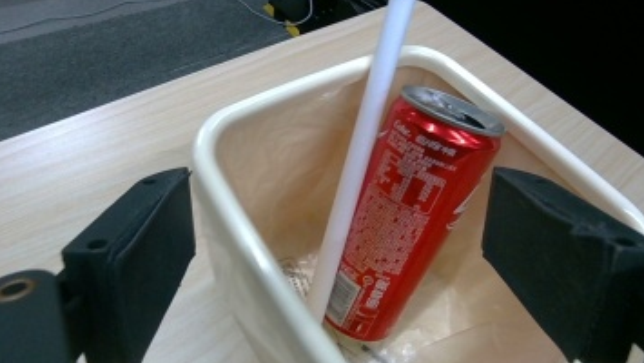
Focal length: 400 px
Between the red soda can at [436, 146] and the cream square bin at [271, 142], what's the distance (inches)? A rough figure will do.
3 in
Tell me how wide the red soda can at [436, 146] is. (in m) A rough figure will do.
0.05 m
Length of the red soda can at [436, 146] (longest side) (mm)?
148 mm
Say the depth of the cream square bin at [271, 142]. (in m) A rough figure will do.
0.20 m
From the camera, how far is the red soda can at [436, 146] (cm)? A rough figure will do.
18 cm
